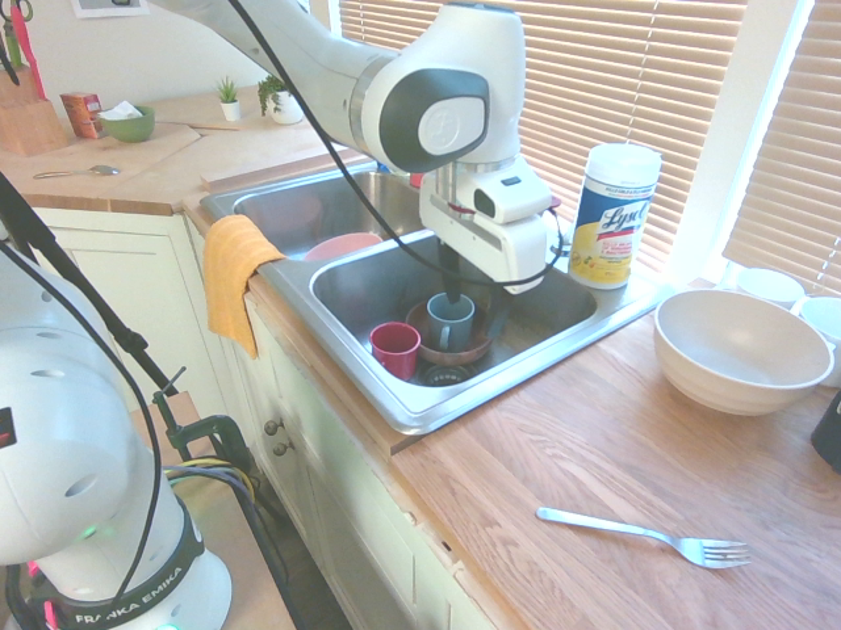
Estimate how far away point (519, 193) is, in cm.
49.5
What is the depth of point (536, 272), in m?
0.53
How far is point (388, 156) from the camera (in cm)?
43.6
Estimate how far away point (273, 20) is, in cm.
41.7
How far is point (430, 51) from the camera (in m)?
0.42
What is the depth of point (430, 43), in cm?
42.7
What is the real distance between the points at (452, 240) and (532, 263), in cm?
12.5
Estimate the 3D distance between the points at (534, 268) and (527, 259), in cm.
1.5
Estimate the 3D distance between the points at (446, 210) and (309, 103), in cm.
19.6
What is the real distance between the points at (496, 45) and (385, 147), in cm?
13.0
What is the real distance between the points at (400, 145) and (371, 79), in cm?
6.1
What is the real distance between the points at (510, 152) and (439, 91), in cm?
12.1
